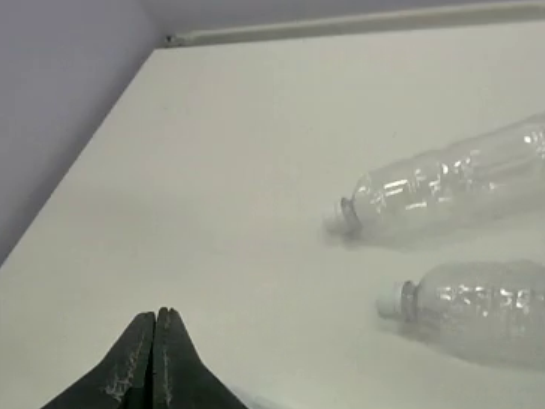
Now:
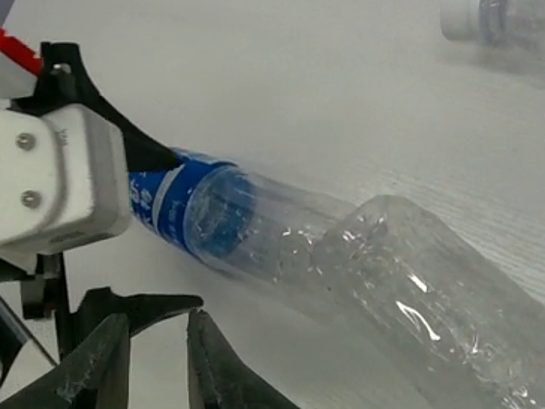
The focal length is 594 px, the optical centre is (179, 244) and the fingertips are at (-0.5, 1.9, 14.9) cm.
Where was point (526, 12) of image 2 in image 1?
[429, 306]
